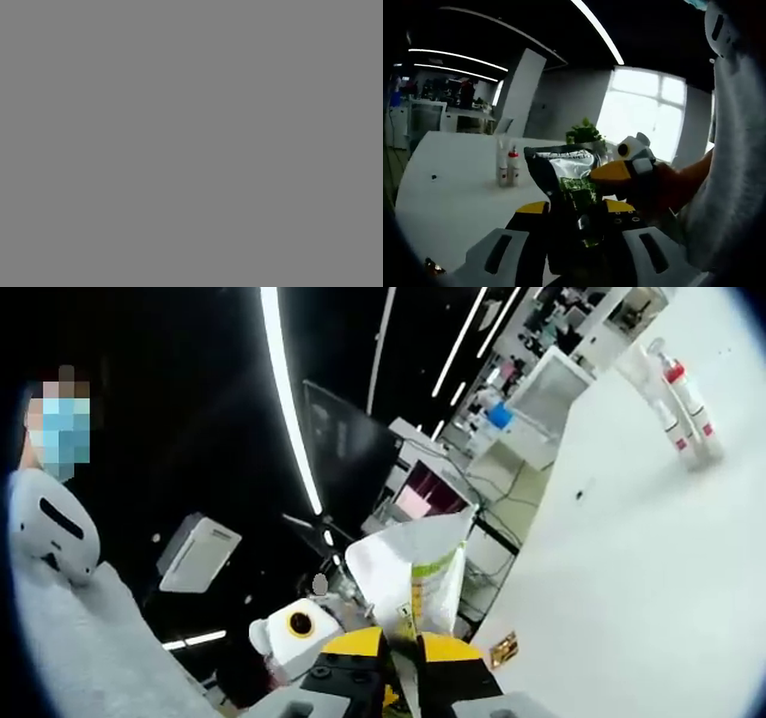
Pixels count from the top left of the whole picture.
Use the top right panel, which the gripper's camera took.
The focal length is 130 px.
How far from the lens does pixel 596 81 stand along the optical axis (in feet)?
9.13

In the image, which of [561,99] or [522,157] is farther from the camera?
[561,99]

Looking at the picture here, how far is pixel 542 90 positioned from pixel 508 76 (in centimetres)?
130.4

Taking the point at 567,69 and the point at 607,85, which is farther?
the point at 567,69

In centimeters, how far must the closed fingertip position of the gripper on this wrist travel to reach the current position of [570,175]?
2.3

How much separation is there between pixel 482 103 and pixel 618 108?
16.125ft

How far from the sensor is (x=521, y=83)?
99.38 inches

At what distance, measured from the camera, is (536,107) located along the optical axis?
3.67 m

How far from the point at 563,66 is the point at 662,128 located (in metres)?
3.14

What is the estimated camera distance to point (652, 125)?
2154mm

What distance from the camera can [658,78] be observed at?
2.03 meters

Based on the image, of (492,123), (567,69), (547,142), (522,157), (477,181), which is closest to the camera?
(477,181)

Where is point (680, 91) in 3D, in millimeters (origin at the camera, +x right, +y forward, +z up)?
(2100, 1778, 1052)

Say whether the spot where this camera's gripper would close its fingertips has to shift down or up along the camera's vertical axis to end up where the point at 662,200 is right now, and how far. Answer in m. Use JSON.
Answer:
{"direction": "down", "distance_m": 0.032}

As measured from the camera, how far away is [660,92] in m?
2.04

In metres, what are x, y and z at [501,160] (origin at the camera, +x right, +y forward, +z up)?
(-0.271, 0.400, -0.062)

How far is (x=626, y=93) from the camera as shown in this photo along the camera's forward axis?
2456 millimetres

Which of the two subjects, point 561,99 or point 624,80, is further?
point 561,99

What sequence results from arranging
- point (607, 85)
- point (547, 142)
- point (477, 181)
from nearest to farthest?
point (477, 181)
point (547, 142)
point (607, 85)

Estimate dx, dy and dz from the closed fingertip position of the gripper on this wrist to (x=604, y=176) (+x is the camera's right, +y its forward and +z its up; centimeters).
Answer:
(3.1, 0.2, 1.6)

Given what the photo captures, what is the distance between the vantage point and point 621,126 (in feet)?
8.23

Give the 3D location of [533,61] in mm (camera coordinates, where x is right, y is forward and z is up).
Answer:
(-1064, 2518, 2022)

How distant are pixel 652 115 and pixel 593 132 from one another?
5.516 feet

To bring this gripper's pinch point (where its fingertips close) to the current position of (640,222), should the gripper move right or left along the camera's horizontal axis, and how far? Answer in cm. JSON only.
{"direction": "right", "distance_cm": 4.6}

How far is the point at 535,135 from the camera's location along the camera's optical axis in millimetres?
3611

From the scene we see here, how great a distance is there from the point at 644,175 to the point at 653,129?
2475mm

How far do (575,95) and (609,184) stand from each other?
3.16m
